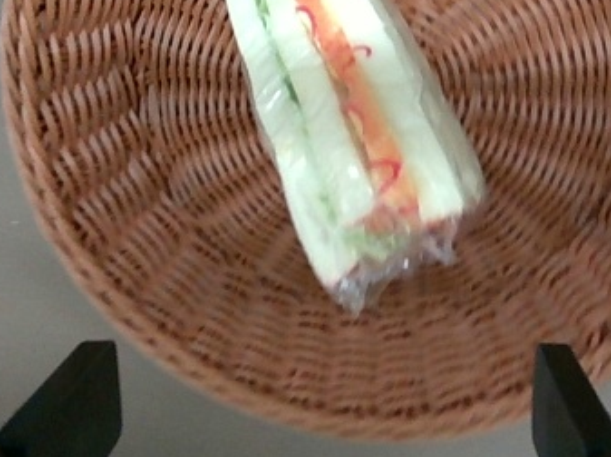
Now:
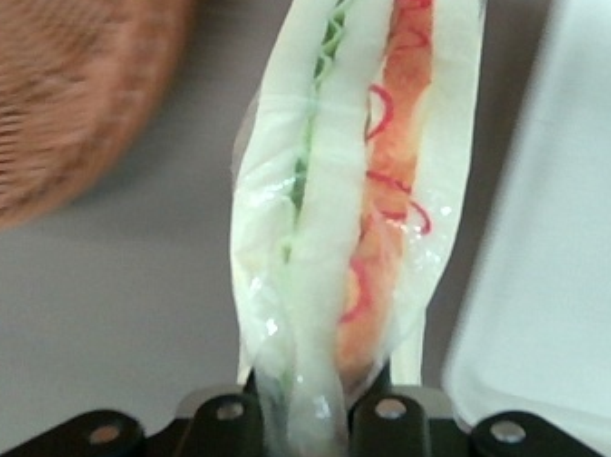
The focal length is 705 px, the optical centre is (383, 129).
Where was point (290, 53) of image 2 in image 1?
moved
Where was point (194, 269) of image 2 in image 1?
out of view
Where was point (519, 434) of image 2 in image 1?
on the gripper
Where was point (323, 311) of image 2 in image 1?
moved
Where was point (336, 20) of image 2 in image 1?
moved
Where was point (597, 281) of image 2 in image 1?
out of view
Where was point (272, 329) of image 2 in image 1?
moved
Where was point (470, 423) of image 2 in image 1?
out of view
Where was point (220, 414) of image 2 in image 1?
on the gripper
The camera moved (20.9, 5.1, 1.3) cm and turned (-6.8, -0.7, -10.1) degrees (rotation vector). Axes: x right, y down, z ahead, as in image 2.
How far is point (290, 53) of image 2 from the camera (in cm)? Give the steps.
Same point in image 1: it moved, so can't triangulate
Depth by eye ≈ 14.7 cm
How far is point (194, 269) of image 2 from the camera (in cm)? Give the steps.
Same point in image 1: out of view, so can't triangulate
Depth by eye ≈ 35.4 cm
